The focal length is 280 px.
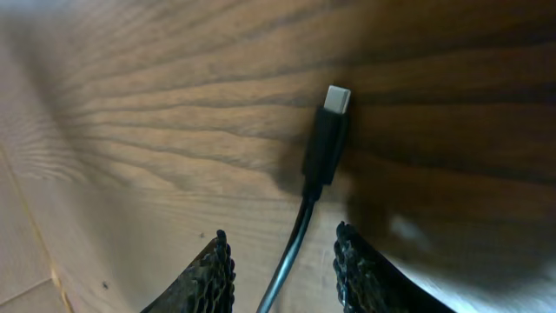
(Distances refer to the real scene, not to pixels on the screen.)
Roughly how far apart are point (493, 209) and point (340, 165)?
0.136 feet

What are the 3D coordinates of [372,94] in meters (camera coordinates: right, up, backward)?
(0.027, 0.017, -0.079)

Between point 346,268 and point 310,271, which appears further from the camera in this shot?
point 310,271

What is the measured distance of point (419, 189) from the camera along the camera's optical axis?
0.258ft

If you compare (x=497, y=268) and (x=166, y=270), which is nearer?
(x=497, y=268)

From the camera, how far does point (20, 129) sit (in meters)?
0.408

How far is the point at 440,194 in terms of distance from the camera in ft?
0.248

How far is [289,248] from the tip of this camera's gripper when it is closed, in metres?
0.023

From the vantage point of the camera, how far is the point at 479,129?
0.217ft

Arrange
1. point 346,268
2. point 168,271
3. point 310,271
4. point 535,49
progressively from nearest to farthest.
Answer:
point 535,49, point 346,268, point 310,271, point 168,271

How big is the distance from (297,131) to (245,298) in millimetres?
106

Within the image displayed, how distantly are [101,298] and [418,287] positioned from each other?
0.485 m

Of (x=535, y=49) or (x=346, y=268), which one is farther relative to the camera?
(x=346, y=268)

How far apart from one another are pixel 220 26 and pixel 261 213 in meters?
0.078

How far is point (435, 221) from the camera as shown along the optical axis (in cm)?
7.9

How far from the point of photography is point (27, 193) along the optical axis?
55.3cm

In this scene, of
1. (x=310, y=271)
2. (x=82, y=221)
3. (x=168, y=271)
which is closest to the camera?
(x=310, y=271)

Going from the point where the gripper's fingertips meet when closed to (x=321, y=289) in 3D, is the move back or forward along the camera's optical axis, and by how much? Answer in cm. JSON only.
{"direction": "forward", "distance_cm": 2.0}

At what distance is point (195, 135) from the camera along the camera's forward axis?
138 millimetres

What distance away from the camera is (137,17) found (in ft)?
0.457

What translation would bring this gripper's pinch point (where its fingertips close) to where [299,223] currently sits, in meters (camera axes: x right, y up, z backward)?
(0.010, 0.008, -0.015)

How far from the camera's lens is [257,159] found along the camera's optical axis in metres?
0.116

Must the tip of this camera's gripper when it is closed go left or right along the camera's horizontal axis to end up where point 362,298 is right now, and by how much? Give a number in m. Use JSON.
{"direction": "right", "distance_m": 0.021}

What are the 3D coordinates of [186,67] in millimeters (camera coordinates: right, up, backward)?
(-40, 40, -127)

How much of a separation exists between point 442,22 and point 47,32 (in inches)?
11.02

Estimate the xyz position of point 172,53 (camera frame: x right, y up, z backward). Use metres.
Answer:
(-0.048, 0.047, -0.130)

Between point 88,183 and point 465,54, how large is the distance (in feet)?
1.032
